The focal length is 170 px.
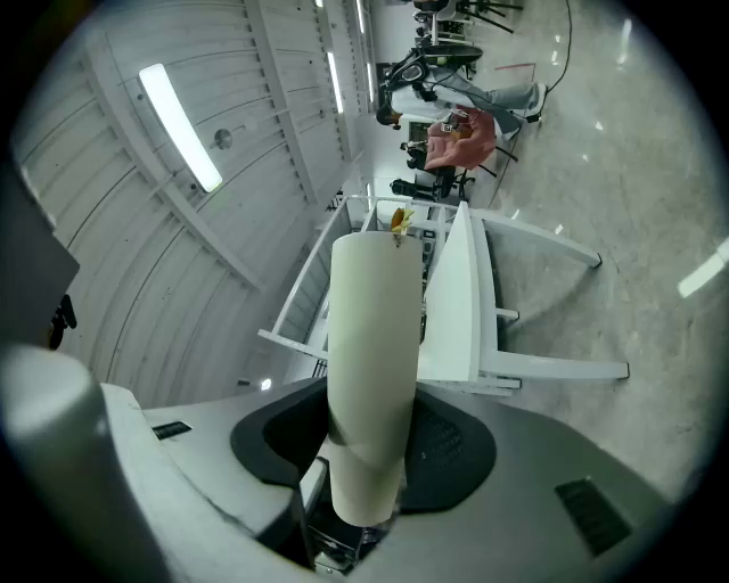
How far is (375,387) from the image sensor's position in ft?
0.242

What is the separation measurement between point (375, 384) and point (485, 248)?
54.8 centimetres

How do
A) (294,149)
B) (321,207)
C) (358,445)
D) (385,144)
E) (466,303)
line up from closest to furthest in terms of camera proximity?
(358,445) → (466,303) → (294,149) → (321,207) → (385,144)

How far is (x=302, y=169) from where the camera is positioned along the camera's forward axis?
2328mm

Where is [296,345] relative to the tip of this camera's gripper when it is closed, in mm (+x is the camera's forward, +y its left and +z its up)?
(1071, 488, -335)

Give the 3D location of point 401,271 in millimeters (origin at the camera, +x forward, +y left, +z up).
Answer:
(78, -17, 10)

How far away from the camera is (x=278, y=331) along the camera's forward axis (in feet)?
4.148

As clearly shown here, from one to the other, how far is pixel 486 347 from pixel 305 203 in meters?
3.370

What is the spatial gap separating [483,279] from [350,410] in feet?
1.547

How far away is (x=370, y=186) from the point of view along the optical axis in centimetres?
513.6

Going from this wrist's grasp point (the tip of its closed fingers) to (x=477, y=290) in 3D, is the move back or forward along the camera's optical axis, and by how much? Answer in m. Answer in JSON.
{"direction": "forward", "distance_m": 0.277}

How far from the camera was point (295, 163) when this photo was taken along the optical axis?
7.363 ft

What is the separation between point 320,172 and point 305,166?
0.860m

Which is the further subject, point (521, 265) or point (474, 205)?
point (474, 205)

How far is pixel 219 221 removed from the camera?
1.446 metres

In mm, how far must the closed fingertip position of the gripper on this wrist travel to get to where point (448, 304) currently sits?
553

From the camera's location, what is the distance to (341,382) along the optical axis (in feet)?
0.257

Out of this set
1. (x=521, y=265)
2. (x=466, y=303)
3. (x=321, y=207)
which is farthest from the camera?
(x=321, y=207)

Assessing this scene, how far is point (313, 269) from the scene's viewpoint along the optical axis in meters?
1.699

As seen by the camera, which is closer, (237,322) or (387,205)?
(237,322)

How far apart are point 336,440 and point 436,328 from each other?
2.168ft

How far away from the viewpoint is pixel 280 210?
2.324m

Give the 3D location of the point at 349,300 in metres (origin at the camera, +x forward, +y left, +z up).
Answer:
(0.079, 0.007, -0.004)

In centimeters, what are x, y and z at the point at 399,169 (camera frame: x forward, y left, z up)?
(441.1, -101.0, 363.1)

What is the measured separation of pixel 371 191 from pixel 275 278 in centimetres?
461.7

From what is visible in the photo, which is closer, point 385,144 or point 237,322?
point 237,322

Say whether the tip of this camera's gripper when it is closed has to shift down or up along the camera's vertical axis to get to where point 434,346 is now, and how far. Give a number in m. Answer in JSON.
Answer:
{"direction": "down", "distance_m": 0.159}
